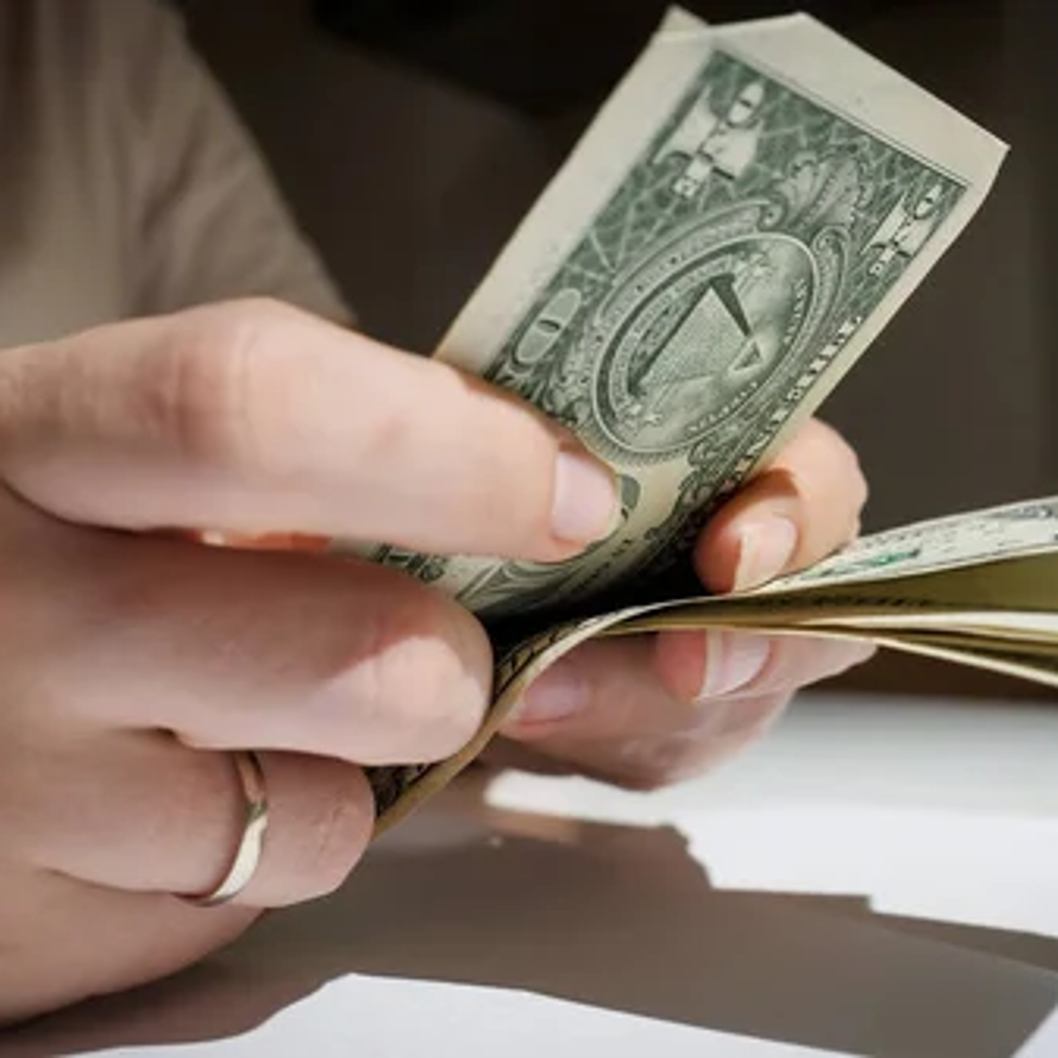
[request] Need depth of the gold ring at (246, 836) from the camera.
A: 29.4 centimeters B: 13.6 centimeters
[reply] A
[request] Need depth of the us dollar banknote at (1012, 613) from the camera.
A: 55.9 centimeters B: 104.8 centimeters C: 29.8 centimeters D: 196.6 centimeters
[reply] C
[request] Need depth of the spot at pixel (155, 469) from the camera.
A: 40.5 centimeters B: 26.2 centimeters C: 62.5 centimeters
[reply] B
